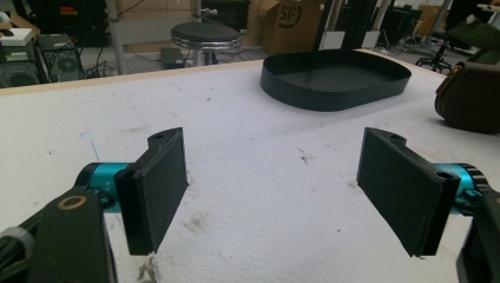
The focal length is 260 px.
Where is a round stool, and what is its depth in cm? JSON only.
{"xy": [206, 33], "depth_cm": 111.4}
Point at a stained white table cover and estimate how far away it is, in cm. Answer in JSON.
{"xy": [248, 135], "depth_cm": 28.2}
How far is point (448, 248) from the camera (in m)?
0.19
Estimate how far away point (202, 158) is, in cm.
24.1
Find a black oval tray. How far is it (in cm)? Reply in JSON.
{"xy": [335, 79], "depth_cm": 46.4}
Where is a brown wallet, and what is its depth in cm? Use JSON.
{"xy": [472, 97], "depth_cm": 32.8}
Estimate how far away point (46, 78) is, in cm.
125.2
